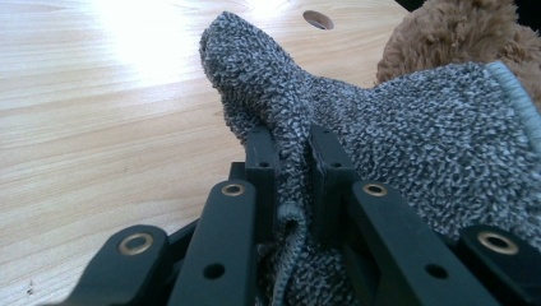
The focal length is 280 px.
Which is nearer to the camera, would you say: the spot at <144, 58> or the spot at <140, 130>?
spot at <140, 130>
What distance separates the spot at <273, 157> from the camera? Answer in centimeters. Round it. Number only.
9
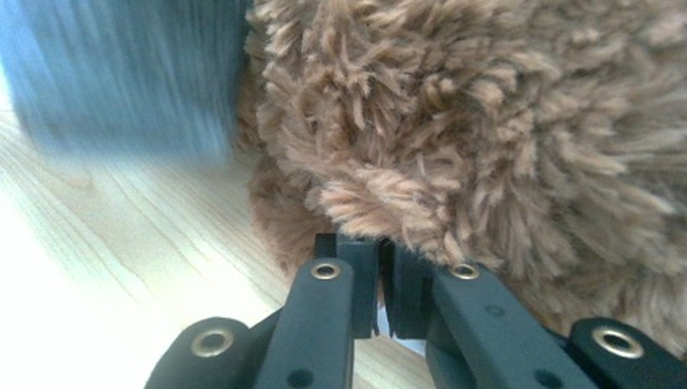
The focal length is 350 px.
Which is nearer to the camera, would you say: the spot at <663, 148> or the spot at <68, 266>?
spot at <663, 148>
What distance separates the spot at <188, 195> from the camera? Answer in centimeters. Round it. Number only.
16
